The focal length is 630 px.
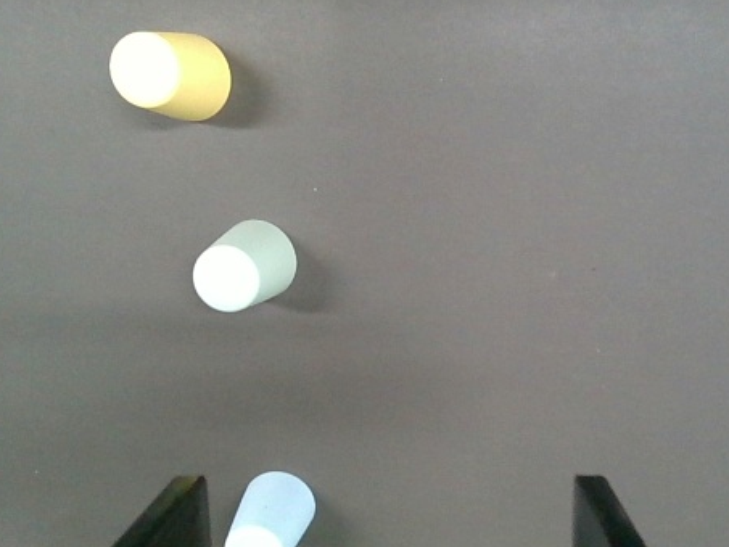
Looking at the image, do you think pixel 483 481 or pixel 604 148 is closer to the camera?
pixel 604 148

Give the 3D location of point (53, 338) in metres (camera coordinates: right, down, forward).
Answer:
(-0.315, 0.067, 0.660)

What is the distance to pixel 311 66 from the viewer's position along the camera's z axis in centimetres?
55.9

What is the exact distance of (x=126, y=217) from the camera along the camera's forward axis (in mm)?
619

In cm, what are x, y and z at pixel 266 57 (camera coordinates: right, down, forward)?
(-8.6, -19.2, 56.4)

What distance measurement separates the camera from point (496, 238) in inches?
22.38

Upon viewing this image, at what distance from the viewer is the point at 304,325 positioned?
0.62 metres

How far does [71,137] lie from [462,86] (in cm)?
36.8

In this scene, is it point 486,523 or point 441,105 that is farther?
point 486,523

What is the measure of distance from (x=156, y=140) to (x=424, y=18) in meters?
0.27

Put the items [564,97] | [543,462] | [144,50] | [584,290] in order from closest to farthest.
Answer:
[144,50], [564,97], [584,290], [543,462]

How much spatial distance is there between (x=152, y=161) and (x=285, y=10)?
0.613 ft

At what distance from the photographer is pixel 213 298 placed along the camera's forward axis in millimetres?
525

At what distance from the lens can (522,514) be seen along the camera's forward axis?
62.8 cm

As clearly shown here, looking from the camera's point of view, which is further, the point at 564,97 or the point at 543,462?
the point at 543,462

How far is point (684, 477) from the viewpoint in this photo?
1.945ft

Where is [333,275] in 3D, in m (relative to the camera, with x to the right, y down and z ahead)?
(-0.028, 0.002, 0.600)

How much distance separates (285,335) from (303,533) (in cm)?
20.3

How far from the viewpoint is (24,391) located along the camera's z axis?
67.9cm

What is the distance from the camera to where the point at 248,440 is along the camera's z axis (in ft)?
2.15

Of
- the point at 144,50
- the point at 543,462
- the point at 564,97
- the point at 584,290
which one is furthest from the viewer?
the point at 543,462

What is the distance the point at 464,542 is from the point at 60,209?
1.729 feet

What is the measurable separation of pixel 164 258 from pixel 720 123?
1.725 ft
